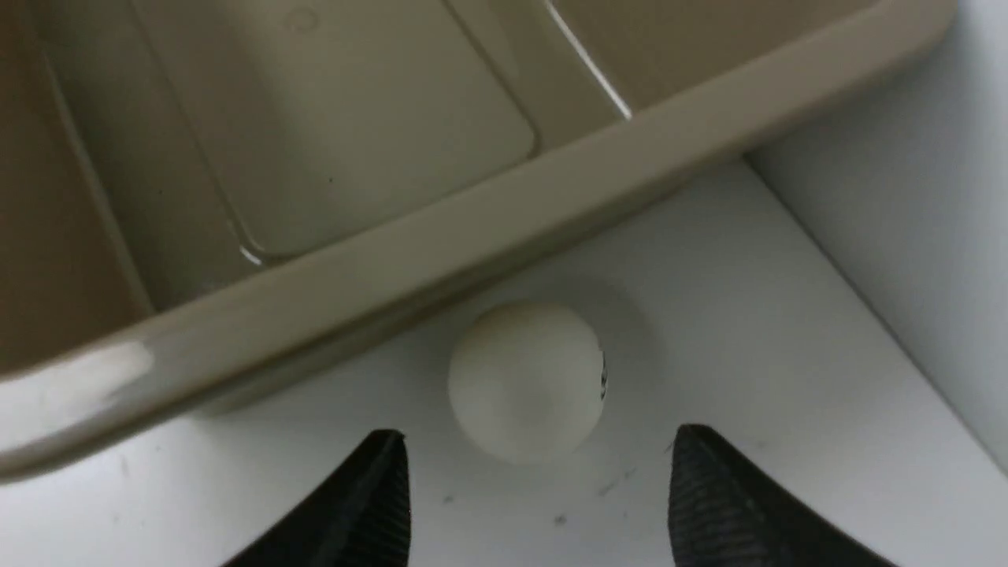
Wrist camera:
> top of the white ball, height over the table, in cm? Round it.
4 cm
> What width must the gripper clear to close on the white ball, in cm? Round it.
4 cm
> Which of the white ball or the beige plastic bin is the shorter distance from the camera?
the white ball
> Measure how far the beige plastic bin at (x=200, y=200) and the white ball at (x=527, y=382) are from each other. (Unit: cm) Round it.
12 cm
